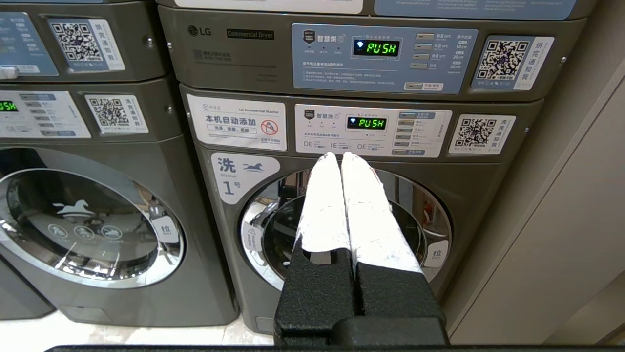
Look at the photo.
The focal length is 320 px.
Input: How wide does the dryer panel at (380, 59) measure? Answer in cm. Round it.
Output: 10
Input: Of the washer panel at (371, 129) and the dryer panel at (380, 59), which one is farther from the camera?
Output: washer panel
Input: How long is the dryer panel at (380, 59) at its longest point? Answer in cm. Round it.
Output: 28
